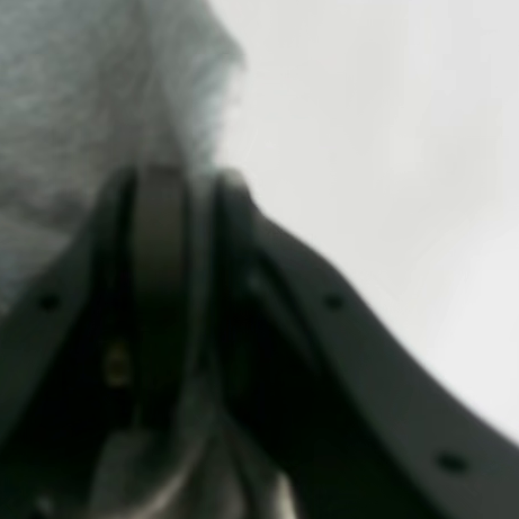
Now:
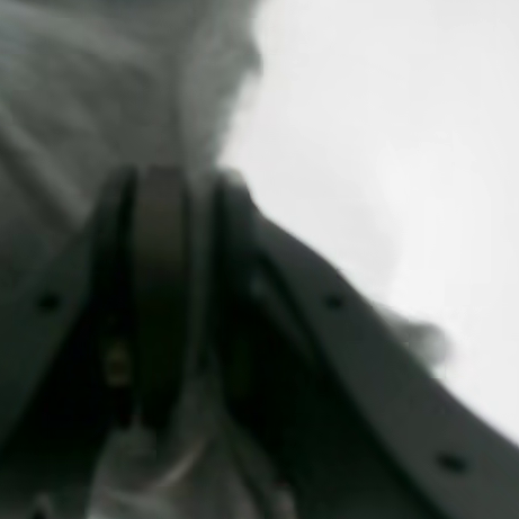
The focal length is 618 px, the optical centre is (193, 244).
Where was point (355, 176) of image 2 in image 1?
hidden
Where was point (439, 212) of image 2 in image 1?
hidden
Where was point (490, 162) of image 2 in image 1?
out of view
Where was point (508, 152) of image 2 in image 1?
out of view
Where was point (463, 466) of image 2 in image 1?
on the gripper
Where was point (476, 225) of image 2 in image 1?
out of view
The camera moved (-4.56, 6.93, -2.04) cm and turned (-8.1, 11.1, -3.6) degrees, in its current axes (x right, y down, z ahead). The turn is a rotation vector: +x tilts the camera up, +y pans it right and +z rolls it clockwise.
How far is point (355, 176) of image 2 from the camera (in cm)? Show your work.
Match in image 1: hidden, so can't triangulate
Depth ≈ 21.8 cm
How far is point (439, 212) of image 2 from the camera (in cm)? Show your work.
Match in image 1: hidden, so can't triangulate
Depth ≈ 23.5 cm
